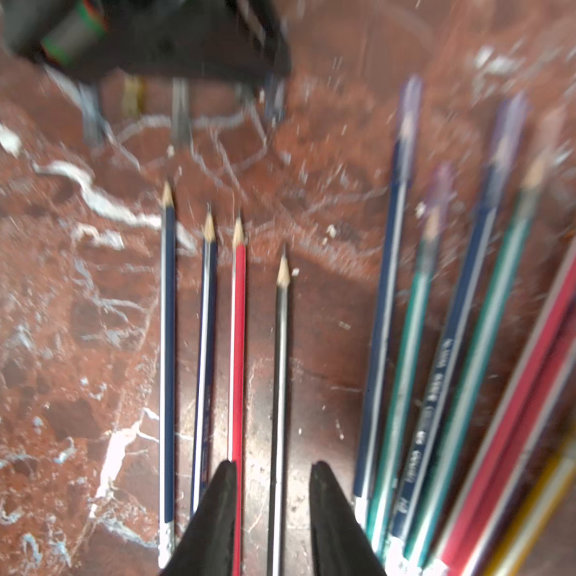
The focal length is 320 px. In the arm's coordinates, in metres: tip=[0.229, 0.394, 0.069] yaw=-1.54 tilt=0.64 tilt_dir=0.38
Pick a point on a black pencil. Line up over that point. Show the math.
Black pencil: at (281, 378)
Going straight down, the gripper lands at: (303, 424)
Gap right in the picture ≈ -0.010 m
Gap up in the picture ≈ 0.019 m
Picture right, in the arm's axes = (cos(yaw), sin(yaw)) = (cos(-1.54), sin(-1.54)) = (0.031, -1.000)
Picture up, in the arm's axes = (-sin(yaw), cos(yaw)) = (1.000, 0.031)
Move = gap right * picture right + gap up * picture up = -0.010 * (0.031, -1.000) + 0.019 * (1.000, 0.031) = (0.019, 0.011) m
Target = tip + move = (0.229, 0.394) + (0.019, 0.011) = (0.248, 0.405) m
Distance to move = sqrt(0.019^2 + 0.011^2) = 0.022 m
Lined up before moving (within 0.02 m)? 0.022 >= 0.02, so no
